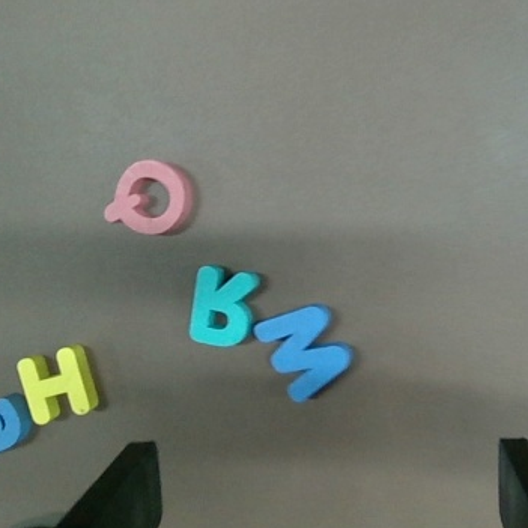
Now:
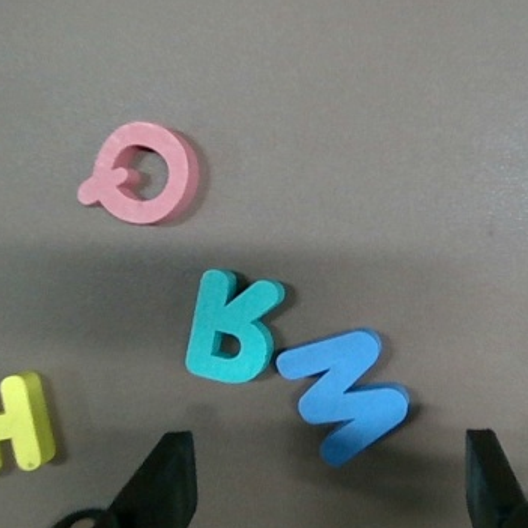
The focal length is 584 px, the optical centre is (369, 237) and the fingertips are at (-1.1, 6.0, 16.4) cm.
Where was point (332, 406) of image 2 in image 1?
[295, 360]
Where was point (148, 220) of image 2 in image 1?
[156, 231]
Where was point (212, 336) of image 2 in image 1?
[208, 313]
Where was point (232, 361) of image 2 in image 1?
[222, 331]
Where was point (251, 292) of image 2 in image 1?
[235, 281]
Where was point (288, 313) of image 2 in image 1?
[262, 294]
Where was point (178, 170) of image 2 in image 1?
[176, 195]
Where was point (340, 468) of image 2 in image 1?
[303, 402]
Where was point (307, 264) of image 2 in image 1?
[275, 258]
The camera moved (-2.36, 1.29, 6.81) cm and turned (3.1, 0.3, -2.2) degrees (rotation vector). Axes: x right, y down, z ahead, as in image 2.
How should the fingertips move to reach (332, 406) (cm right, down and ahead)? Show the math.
Same point in image 1: (295, 360)
Lens distortion: small
Without the rotation = (295, 360) rotated by (-3.1, -0.3, 2.2) degrees = (286, 390)
Disparity in x = 286 - 332 = -46 px
Pixels from centre = 286 - 369 = -83 px
Depth = (focal length * move right - pixels from centre * move ahead) / disparity = (584 * (-2.36) - (-83) * 6.81) / (-46) = (-1378.24 - (-565.23)) / (-46) = -813.01 / (-46) = 17.7 cm
Right of the camera = (x - centre x) * depth / focal length = (332 - 369) * 17.7 / 584 = -1.1 cm
Down from the camera = (y - centre y) * depth / focal length = (406 - 237) * 17.7 / 584 = 5.1 cm
From the fingertips = (right, down, depth) - fingertips = (-1.1, 5.1, 17.7) - (-1.1, 6.0, 16.4) = (0.0, -0.9, 1.3) cm
Between the fingers? maybe
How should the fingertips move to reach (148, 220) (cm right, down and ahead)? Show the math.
Same point in image 1: (156, 231)
Lens distortion: small
Without the rotation = (156, 231) rotated by (-3.1, -0.3, 2.2) degrees = (152, 254)
Disparity in y = 254 - 220 = 34 px
Pixels from centre = 254 - 237 = 17 px
Depth = (focal length * move down - pixels from centre * move ahead) / disparity = (584 * 1.29 - 17 * 6.81) / 34 = (753.36 - 115.77) / 34 = 637.59 / 34 = 18.8 cm
Right of the camera = (x - centre x) * depth / focal length = (148 - 369) * 18.8 / 584 = -7.1 cm
Down from the camera = (y - centre y) * depth / focal length = (220 - 237) * 18.8 / 584 = -0.5 cm
From the fingertips = (right, down, depth) - fingertips = (-7.1, -0.5, 18.8) - (-1.1, 6.0, 16.4) = (-6.0, -6.5, 2.4) cm
Between the fingers? no
